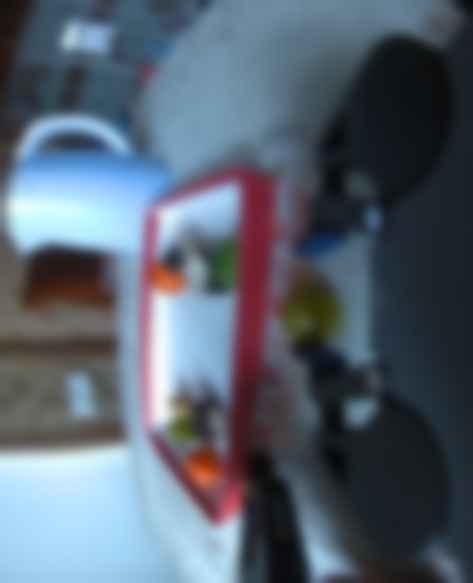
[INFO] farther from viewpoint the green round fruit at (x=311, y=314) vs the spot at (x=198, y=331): The spot at (x=198, y=331)
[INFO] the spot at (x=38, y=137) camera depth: 259 millimetres
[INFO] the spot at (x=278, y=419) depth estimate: 192 millimetres
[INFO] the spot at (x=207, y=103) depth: 270 millimetres
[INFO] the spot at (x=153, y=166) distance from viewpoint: 348 millimetres
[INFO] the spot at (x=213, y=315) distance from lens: 259 millimetres
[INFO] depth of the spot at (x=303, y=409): 172 millimetres
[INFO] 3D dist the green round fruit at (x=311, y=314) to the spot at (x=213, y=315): 147 millimetres
